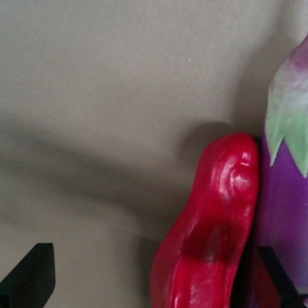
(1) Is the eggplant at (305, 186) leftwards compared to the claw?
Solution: No.
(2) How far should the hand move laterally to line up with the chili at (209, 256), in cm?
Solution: Right by 2.5 centimeters.
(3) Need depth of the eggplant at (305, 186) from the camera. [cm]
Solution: Approx. 13.2 centimeters.
